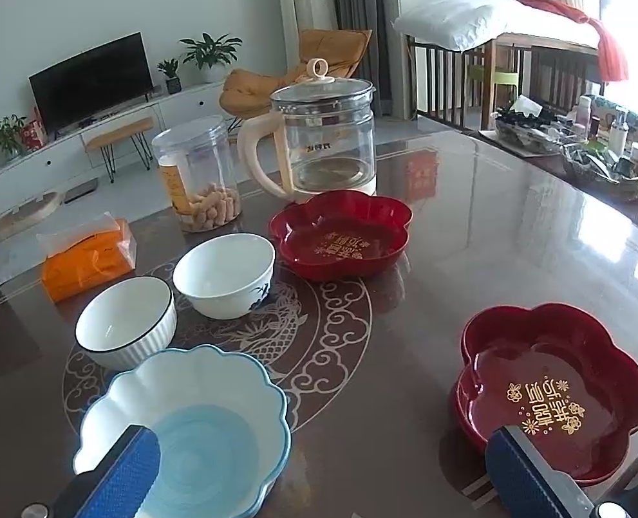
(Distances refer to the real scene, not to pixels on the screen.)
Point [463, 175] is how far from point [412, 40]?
2.043 metres
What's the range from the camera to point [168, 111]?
2.539 metres
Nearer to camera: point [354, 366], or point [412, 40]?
point [354, 366]
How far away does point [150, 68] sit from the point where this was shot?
2.463 metres
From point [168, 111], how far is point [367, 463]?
2.797 metres
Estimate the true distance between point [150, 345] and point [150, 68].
2.800 metres
